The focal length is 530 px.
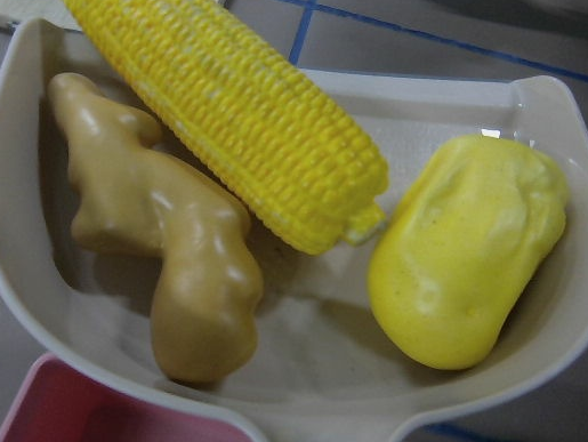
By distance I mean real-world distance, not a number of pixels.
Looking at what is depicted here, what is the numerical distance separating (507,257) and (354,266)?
5.7 cm

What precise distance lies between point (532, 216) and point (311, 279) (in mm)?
80

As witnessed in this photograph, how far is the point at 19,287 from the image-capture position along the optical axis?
0.164 meters

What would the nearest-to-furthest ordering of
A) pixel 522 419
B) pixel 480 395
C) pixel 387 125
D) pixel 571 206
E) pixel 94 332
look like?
1. pixel 480 395
2. pixel 94 332
3. pixel 571 206
4. pixel 387 125
5. pixel 522 419

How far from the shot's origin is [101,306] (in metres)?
0.188

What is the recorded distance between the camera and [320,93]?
7.14 inches

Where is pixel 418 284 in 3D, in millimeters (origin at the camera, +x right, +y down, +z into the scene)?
(40, 21, 172)

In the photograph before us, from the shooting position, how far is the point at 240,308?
0.556 feet

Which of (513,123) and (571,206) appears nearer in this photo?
(571,206)

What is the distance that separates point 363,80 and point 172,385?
151 millimetres

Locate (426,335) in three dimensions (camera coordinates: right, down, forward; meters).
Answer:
(0.042, 0.037, 0.171)

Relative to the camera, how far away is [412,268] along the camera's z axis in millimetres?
174

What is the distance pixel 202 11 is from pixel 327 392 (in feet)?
0.466

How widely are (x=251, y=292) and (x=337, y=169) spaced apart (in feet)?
0.161

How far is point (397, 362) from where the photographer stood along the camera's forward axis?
0.621 ft

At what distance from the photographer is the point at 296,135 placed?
0.177m

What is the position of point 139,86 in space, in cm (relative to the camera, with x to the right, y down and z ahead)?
(-5.7, -5.0, 19.7)

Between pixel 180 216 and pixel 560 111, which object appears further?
pixel 560 111

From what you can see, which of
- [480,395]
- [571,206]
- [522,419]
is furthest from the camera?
[522,419]

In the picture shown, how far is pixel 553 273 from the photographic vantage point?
0.194m

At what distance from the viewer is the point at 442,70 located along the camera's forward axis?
0.555m

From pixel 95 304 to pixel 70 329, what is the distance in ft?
0.060

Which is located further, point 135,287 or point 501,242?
point 135,287
